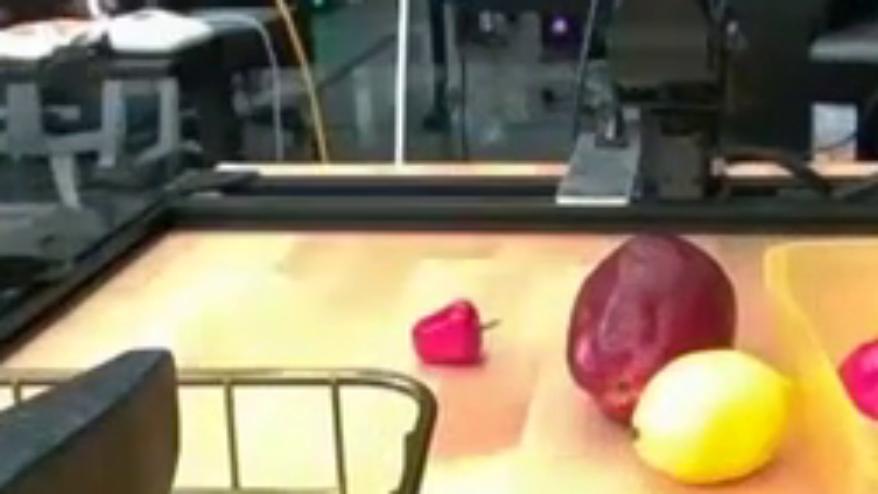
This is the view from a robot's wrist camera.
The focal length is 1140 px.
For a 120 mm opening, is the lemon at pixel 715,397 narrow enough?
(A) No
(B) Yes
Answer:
B
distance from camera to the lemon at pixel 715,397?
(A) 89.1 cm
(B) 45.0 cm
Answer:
B
